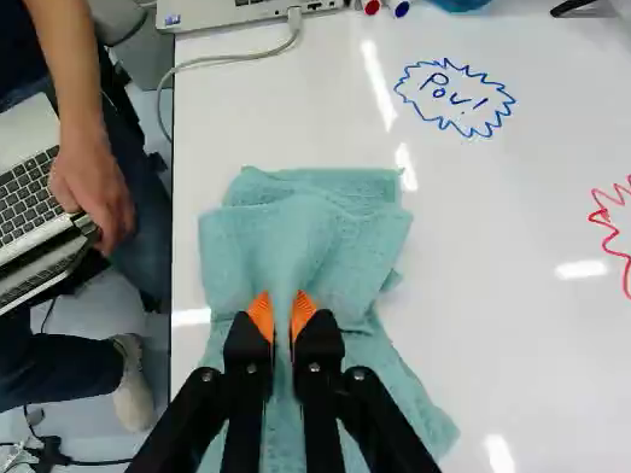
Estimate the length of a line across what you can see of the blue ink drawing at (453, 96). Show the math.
Physical size ≈ 10.6 cm
Endpoints: (405, 70), (502, 122)
Size in the image = √((502 - 405)² + (122 - 70)²) = 110 px
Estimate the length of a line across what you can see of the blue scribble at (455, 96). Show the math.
Physical size ≈ 10.6 cm
Endpoints: (405, 70), (502, 122)
Size in the image = √((502 - 405)² + (122 - 70)²) = 110 px
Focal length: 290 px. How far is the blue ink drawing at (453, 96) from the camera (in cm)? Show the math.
Distance from the camera = focal length × physical size / size in the image = 290 × 10.6 / 110 = 27.9 cm
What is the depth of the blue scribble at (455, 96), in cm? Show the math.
Distance from the camera = focal length × physical size / size in the image = 290 × 10.6 / 110 = 27.9 cm
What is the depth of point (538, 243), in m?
0.217
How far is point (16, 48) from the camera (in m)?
0.439
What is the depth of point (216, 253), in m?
0.216
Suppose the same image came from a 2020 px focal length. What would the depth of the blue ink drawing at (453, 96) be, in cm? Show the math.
Distance from the camera = focal length × physical size / size in the image = 2020 × 10.6 / 110 = 194.7 cm
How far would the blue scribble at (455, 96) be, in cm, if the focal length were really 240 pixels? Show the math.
Distance from the camera = focal length × physical size / size in the image = 240 × 10.6 / 110 = 23.1 cm
